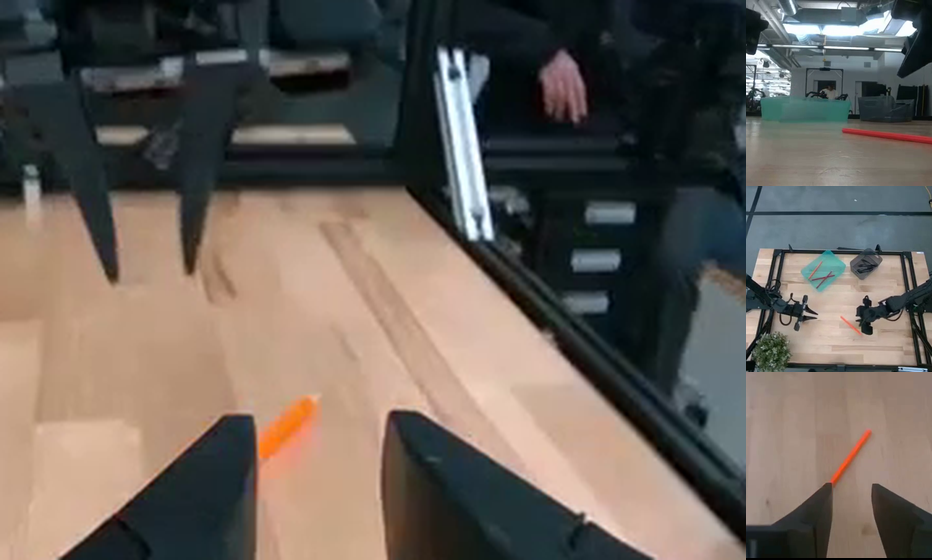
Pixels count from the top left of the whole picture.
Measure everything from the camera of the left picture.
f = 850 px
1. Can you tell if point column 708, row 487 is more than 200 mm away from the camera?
yep
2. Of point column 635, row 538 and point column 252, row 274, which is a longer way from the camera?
point column 252, row 274
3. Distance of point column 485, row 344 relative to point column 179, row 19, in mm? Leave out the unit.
257
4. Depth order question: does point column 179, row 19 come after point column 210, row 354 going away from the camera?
nope
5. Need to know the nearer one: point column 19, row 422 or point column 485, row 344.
point column 19, row 422
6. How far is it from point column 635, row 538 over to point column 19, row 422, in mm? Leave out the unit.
268
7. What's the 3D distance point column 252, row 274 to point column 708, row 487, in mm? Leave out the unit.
286
